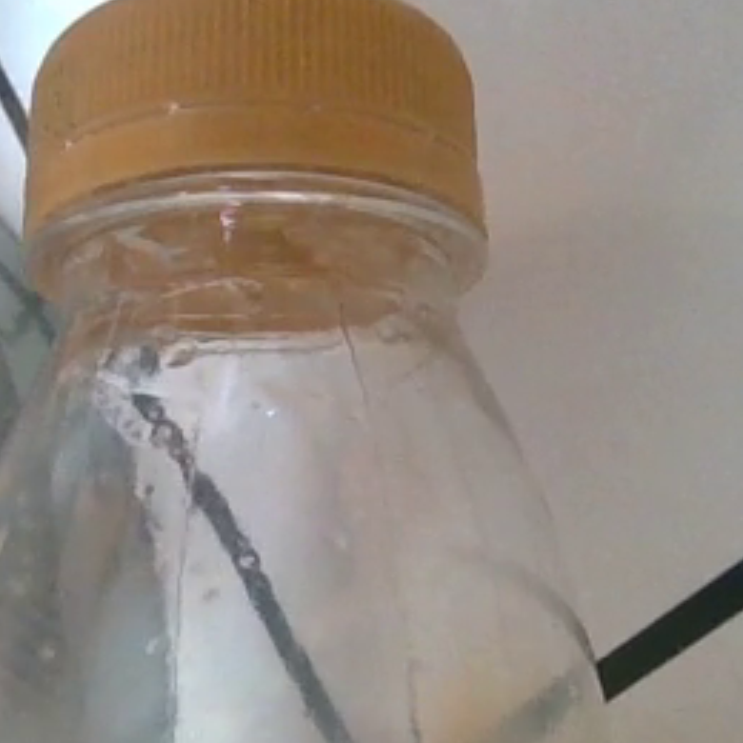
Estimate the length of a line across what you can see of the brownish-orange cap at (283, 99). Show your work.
Real span ≈ 3.5 cm
Edges: (32, 106), (472, 95)
Span in the image = √((472 − 32)² + (106 − 95)²) = 440 px
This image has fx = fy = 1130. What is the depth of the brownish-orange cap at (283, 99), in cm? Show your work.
Depth = focal length × real span / span in the image = 1130 × 3.5 / 440 = 9.0 cm
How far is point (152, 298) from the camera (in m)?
0.08
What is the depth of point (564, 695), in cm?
7.7
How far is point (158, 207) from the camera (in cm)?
8.2
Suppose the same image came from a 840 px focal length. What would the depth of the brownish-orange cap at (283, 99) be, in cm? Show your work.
Depth = focal length × real span / span in the image = 840 × 3.5 / 440 = 6.7 cm
